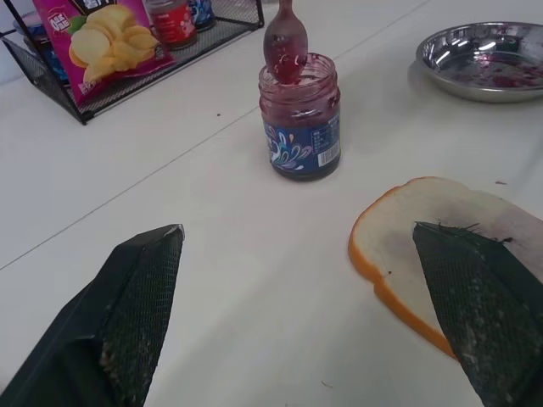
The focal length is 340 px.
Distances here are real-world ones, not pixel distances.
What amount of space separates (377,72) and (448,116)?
108 millimetres

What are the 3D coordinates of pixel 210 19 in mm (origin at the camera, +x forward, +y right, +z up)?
(534, -96, 299)

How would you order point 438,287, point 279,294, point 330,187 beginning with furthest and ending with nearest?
point 330,187 > point 279,294 > point 438,287

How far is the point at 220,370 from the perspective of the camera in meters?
0.179

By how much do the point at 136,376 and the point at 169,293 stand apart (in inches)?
0.95

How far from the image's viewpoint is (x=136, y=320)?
0.069 m

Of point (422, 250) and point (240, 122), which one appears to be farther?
point (240, 122)

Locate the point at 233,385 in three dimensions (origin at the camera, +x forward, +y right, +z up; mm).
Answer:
(172, -19, -93)

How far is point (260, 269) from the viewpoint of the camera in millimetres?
218

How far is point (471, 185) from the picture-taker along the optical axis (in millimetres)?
238

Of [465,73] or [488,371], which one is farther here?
[465,73]

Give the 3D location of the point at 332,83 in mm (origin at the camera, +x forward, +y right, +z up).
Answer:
(219, 40, 80)

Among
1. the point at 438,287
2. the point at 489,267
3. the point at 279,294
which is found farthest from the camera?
the point at 279,294

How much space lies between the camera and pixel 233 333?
0.627 feet

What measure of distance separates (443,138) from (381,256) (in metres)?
0.142

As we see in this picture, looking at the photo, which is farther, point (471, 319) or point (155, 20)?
point (155, 20)

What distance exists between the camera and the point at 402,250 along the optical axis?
19.5cm

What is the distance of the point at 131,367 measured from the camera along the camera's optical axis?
66 millimetres

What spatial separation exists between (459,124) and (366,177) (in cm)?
10.4

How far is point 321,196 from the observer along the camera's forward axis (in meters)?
0.253

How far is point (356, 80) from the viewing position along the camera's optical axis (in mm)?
363

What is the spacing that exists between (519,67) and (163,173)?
35.1 centimetres

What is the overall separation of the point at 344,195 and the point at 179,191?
0.136 metres
